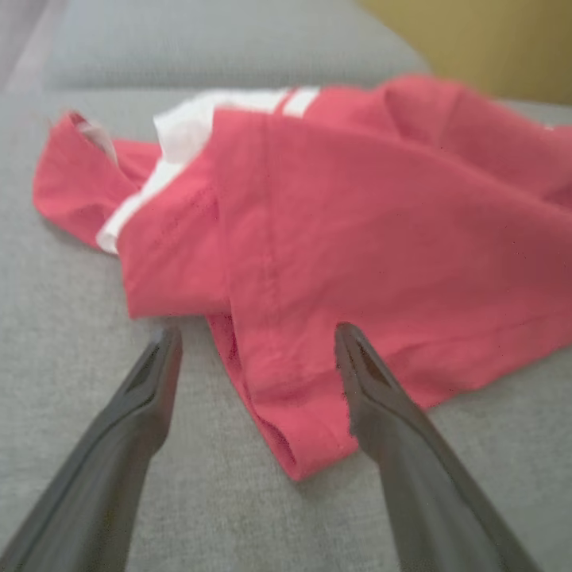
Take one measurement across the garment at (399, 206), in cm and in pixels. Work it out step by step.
Physical span ≈ 11.7 cm
Edges: (381, 85), (429, 406)
Apparent span = √((429 − 381)² + (406 − 85)²) = 325 px
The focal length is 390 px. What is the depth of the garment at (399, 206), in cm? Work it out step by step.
Depth = focal length × physical span ÷ apparent span = 390 × 11.7 ÷ 325 = 14.0 cm
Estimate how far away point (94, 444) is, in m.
0.069
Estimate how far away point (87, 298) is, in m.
0.166
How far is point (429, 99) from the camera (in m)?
0.133
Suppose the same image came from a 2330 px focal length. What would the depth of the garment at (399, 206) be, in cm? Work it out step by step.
Depth = focal length × physical span ÷ apparent span = 2330 × 11.7 ÷ 325 = 83.9 cm
